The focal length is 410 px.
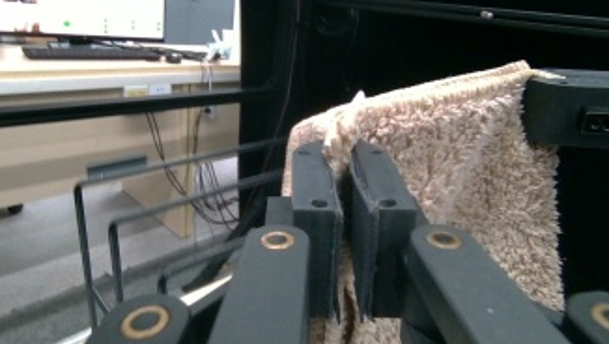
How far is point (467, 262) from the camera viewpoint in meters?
0.064

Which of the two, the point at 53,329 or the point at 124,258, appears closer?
the point at 53,329

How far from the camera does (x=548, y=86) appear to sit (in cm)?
14.7

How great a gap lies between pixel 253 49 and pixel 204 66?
0.880ft

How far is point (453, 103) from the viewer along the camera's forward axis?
0.461 ft

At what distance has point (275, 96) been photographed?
138.3 cm

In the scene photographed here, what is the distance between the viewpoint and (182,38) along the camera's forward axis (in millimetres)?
4159

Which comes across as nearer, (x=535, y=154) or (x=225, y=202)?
(x=535, y=154)

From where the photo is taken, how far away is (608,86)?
14.2 cm

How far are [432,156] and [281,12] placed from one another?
128.0 centimetres

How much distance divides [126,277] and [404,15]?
1.290 m

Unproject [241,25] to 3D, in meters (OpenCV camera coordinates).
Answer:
(-0.199, -0.466, 1.256)

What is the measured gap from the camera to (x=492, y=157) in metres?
0.162

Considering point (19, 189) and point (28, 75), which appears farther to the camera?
point (19, 189)

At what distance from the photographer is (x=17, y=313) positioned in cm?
122.7

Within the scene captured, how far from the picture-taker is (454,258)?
2.55 inches

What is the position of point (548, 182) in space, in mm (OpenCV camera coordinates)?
(100, 4, 169)

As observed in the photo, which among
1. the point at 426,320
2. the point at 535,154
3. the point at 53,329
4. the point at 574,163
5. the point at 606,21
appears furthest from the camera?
the point at 53,329

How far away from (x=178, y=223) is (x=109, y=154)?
0.446 meters

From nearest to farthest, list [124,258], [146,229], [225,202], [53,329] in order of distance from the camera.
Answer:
[53,329], [124,258], [146,229], [225,202]

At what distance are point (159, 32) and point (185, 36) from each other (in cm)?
283.1

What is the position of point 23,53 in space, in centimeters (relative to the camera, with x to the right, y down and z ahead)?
(-90.7, -38.2, 125.3)

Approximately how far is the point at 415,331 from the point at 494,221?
117 millimetres
